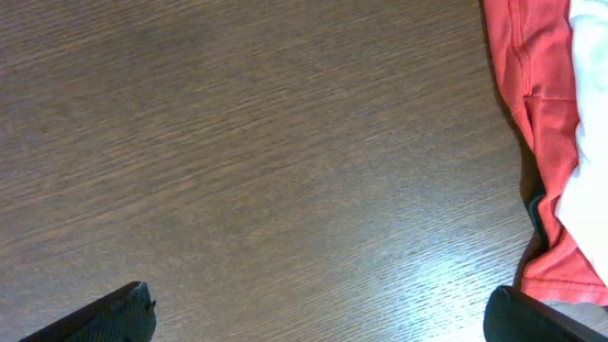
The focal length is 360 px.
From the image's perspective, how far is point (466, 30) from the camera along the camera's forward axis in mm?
222

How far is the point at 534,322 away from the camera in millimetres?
73

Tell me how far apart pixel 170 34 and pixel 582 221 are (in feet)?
0.935

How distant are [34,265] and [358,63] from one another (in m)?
0.229

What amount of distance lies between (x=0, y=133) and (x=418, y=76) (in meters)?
0.248

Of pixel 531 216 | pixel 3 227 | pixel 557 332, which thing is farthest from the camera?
pixel 531 216

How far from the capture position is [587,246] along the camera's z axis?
230 millimetres

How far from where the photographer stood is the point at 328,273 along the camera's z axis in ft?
0.759

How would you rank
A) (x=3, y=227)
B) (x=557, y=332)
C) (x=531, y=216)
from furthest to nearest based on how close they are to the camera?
(x=531, y=216) > (x=3, y=227) > (x=557, y=332)

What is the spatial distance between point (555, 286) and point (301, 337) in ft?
0.588

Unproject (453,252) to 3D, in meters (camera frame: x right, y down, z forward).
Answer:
(0.102, 0.055, 0.237)

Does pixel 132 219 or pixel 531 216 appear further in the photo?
pixel 531 216

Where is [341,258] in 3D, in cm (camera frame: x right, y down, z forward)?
(2.5, 5.7, 23.1)

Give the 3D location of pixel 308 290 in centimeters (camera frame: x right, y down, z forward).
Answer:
(0.3, 7.8, 23.1)

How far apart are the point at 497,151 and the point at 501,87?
4.2 centimetres

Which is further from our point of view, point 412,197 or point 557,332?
point 412,197

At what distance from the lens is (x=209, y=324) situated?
22.9 centimetres

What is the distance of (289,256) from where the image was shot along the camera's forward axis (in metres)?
0.228

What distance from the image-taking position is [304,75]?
21.7cm

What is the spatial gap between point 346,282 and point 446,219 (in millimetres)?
79

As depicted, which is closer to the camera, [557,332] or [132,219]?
[557,332]

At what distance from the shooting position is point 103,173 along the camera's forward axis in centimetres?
21.4

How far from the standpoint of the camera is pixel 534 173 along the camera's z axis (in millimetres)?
236
